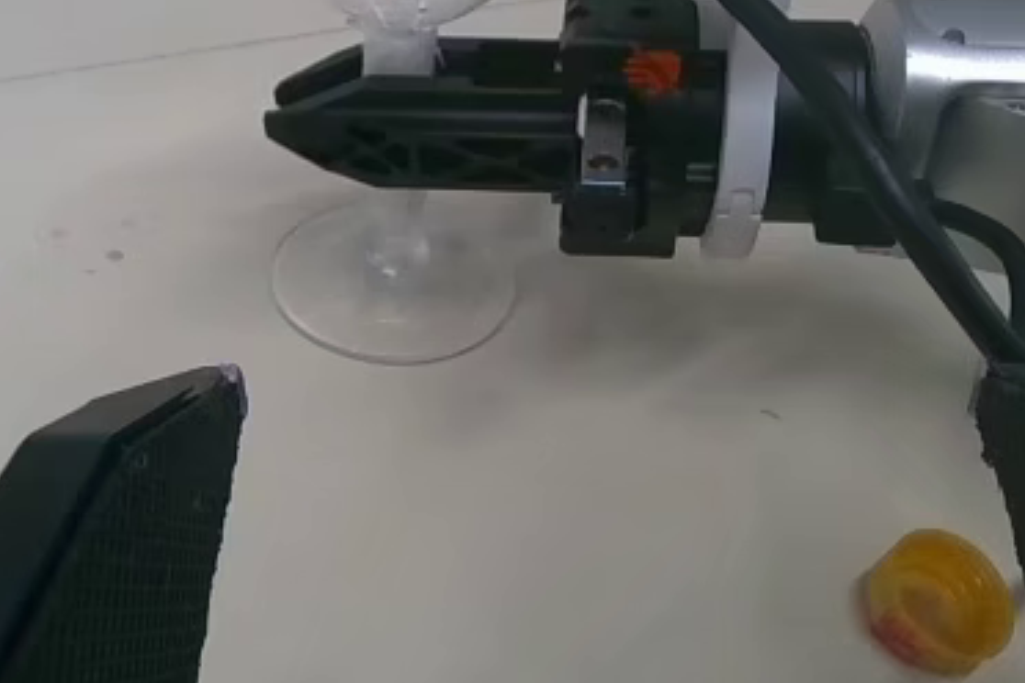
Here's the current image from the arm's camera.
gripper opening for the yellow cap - 1.3in
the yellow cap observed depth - 9.9in
